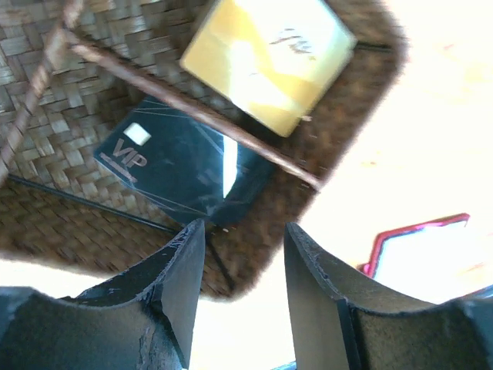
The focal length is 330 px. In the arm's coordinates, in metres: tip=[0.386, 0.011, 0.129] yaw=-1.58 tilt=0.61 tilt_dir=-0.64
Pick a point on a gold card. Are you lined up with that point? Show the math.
Gold card: pixel (269, 52)
Spot straight below the gripper: (198, 170)
Offset right in the image: about 0.044 m
Offset up in the image: about 0.070 m
Image right, in the arm's axes = (cos(yaw), sin(yaw)) = (cos(-1.58), sin(-1.58)) = (-0.009, -1.000)
Image up, in the arm's axes = (-sin(yaw), cos(yaw)) = (1.000, -0.009)
Move = offset right * image right + offset up * image up = 0.044 * (-0.009, -1.000) + 0.070 * (1.000, -0.009) = (0.070, -0.045) m
Goal = tip + move = (0.386, 0.011) + (0.070, -0.045) = (0.456, -0.034) m
Distance to move = sqrt(0.070^2 + (-0.045)^2) = 0.083 m
Lined up (within 0.02 m)? 0.083 >= 0.02, so no
